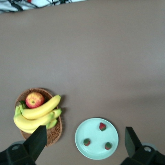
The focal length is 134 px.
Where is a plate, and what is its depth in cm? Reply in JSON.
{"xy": [94, 133], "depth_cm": 63.0}
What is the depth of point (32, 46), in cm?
62.3
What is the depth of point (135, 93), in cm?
61.2
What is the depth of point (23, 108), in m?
0.579
